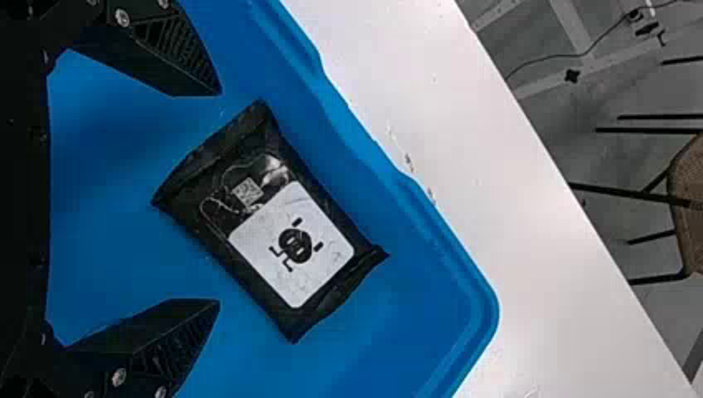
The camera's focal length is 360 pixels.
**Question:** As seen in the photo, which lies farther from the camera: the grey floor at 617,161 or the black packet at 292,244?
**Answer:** the grey floor

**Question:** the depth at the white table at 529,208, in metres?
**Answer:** 0.360 metres

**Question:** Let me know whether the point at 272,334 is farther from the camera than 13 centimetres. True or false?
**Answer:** true

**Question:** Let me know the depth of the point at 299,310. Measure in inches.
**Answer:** 9.4 inches

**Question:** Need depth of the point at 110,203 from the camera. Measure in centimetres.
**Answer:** 21.2 centimetres

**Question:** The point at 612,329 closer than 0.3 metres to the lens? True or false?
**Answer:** false

